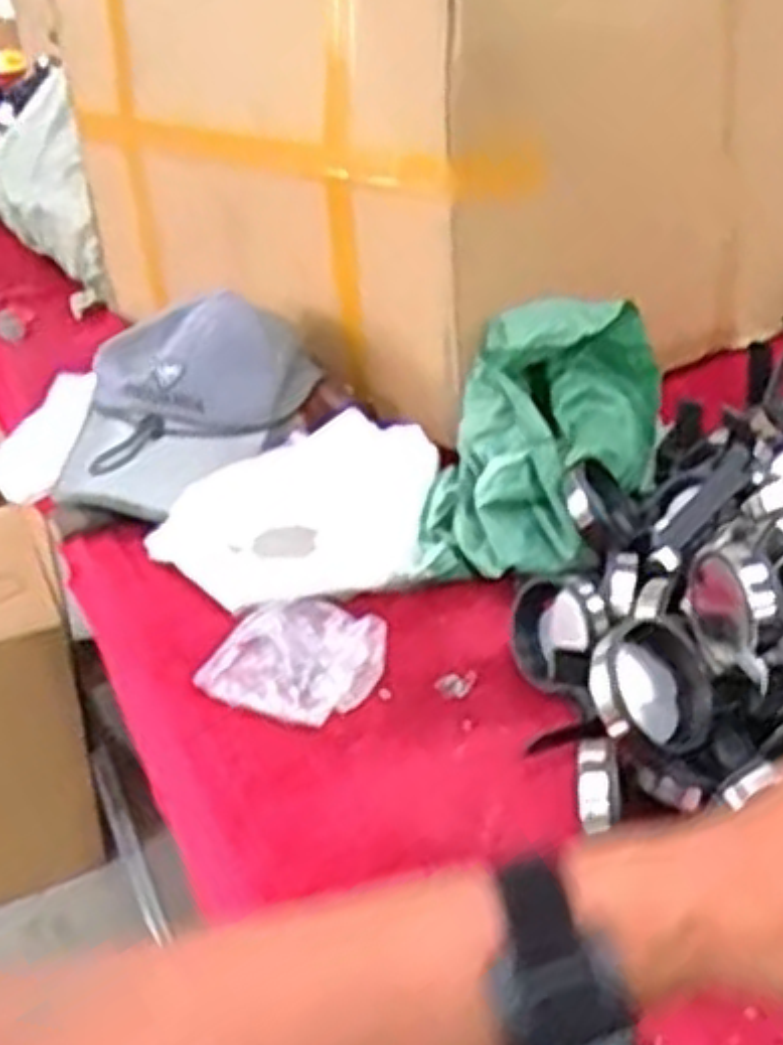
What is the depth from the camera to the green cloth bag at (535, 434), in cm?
95.7
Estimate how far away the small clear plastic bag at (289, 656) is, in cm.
80.2
